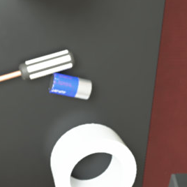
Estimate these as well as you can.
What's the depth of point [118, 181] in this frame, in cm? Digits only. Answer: 44
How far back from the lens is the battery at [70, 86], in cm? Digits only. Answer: 39
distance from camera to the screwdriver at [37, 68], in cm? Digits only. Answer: 38
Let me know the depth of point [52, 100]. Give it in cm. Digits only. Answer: 42
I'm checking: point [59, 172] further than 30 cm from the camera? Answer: Yes.
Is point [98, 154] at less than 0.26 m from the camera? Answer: No.
